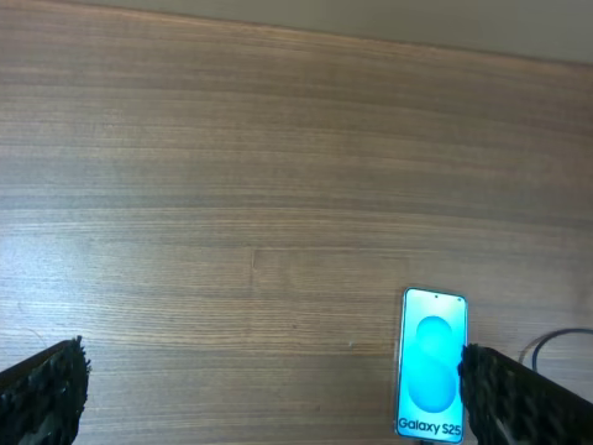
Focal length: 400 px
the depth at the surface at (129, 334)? 38.1 centimetres
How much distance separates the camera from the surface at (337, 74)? 49.8 centimetres
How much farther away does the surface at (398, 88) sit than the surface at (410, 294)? 7.5 centimetres
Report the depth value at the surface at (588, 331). 46.2 centimetres
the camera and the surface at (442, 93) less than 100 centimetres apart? yes
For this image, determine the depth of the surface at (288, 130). 46.7 centimetres
